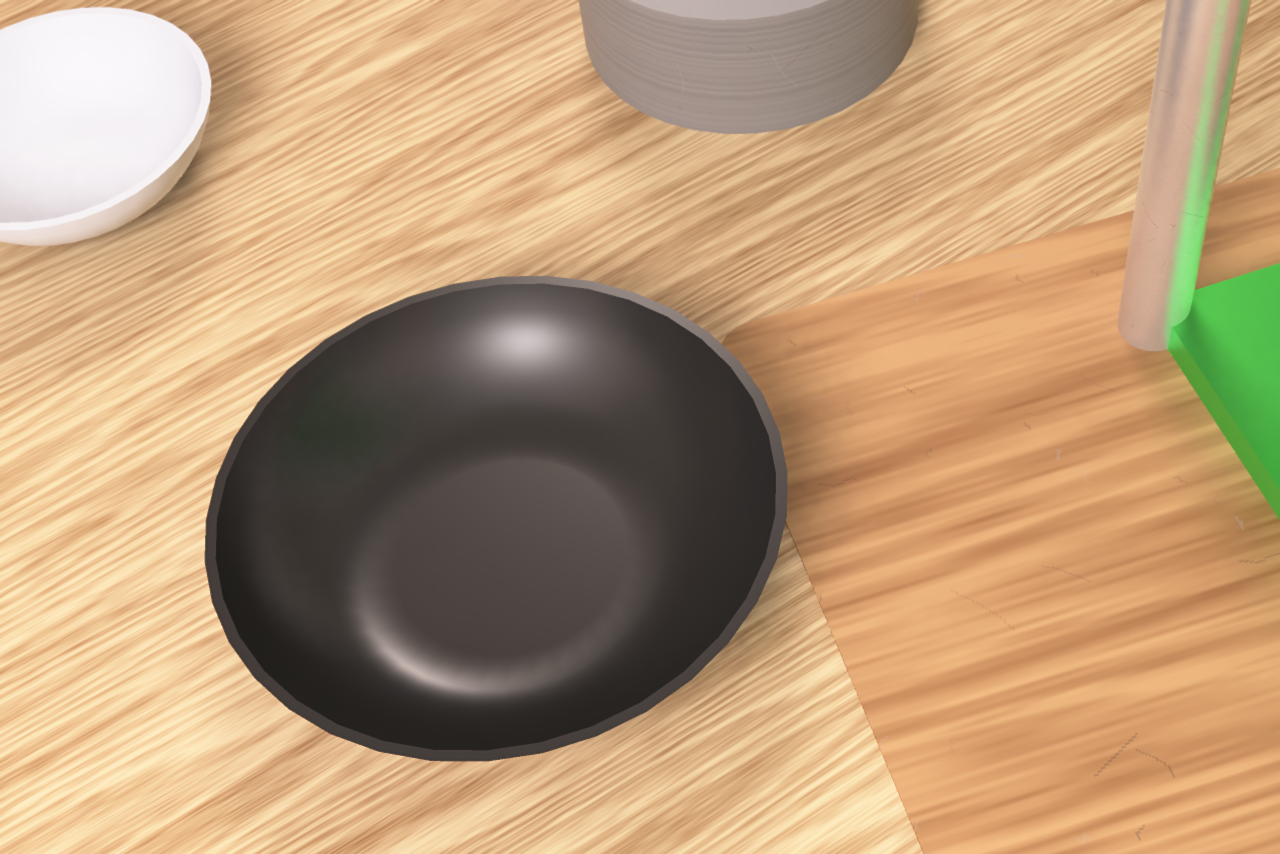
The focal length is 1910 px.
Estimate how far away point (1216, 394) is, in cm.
52.2
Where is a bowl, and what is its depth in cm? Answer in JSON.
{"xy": [496, 518], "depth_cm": 53.0}
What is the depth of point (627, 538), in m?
0.52
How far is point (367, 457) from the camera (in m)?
0.54
